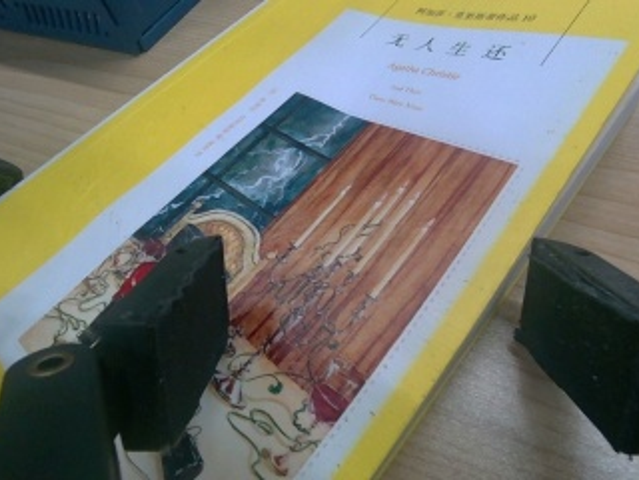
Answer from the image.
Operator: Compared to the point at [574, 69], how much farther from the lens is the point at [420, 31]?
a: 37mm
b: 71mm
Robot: a: 37mm
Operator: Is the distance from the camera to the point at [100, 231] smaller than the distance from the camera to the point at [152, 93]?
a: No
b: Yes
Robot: b: Yes
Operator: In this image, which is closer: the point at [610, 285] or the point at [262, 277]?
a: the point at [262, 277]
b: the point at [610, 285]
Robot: b: the point at [610, 285]
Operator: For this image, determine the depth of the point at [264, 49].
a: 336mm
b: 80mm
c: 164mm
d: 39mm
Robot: c: 164mm
